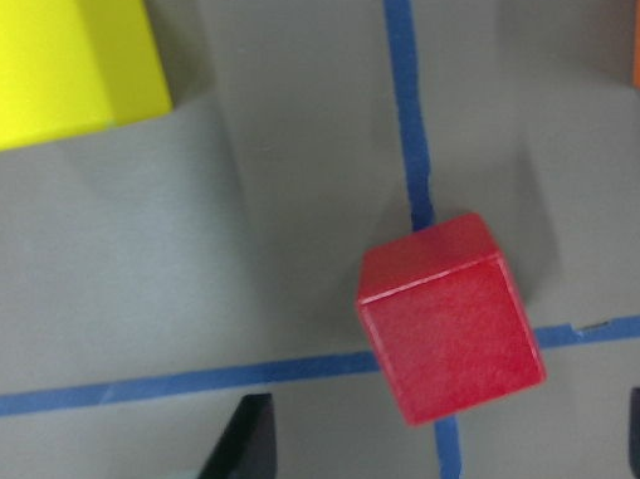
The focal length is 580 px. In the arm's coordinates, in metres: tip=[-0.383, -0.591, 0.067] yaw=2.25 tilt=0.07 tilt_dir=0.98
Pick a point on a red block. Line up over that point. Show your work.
Red block: at (439, 304)
Spot straight below the gripper: (438, 352)
Error right in the picture ≈ 0.000 m
Error up in the picture ≈ 0.016 m
Picture right, in the arm's axes = (cos(yaw), sin(yaw)) = (cos(2.25), sin(2.25)) = (-0.628, 0.778)
Picture up, in the arm's axes = (-sin(yaw), cos(yaw)) = (-0.778, -0.628)
Move = error right · picture right + error up · picture up = 0.000 · (-0.628, 0.778) + 0.016 · (-0.778, -0.628) = (-0.012, -0.010) m
Target = tip + move = (-0.383, -0.591) + (-0.012, -0.010) = (-0.395, -0.601) m
Distance to move = √((-0.012)² + (-0.010)²) = 0.016 m
Lined up before the move (within 0.02 m)? 0.016 < 0.02, so yes
